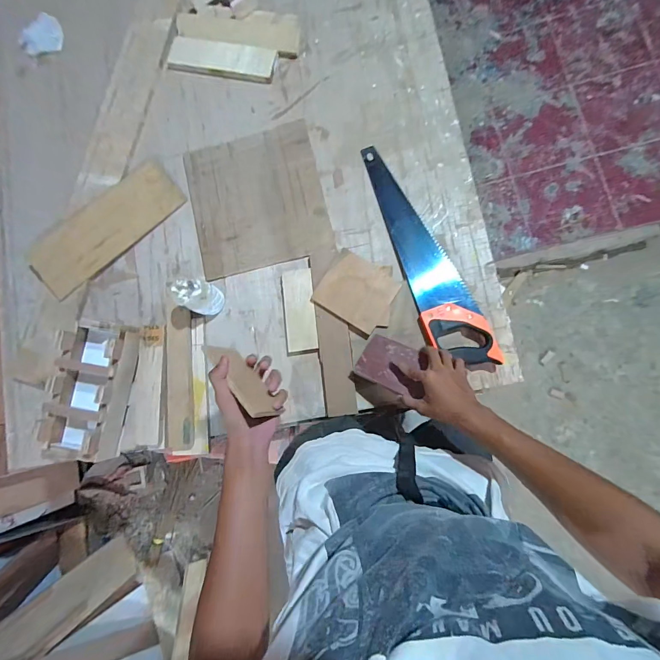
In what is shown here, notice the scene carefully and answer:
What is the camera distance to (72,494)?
1.310 m

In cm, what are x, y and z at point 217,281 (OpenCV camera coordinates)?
(-25.0, -10.8, 74.8)

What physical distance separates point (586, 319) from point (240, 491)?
4.648 ft

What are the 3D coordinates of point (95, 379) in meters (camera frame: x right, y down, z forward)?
(-0.518, 0.109, 0.745)

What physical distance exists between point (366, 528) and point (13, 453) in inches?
33.71

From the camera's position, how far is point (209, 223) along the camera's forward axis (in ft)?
2.499

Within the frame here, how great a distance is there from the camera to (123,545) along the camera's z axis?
1310 millimetres

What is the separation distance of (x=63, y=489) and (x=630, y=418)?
211.3 cm

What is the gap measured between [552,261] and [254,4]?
1.229 m

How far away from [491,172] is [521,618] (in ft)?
4.631

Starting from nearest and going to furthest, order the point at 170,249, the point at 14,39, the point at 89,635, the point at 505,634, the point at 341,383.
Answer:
the point at 505,634
the point at 341,383
the point at 170,249
the point at 14,39
the point at 89,635

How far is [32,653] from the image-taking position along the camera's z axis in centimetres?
101.1

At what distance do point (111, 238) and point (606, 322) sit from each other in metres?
1.629

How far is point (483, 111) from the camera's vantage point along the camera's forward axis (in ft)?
4.214

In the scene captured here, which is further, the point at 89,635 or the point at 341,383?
the point at 89,635

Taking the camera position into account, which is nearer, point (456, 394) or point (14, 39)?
point (456, 394)

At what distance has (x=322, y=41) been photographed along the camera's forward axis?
30.78 inches

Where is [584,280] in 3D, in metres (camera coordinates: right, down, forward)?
(0.971, -0.187, 1.286)

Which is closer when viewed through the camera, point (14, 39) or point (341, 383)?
point (341, 383)

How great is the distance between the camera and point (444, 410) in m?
0.512

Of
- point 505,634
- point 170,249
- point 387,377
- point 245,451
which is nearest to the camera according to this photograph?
point 505,634

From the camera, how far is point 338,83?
2.523 feet

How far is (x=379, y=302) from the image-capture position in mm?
686
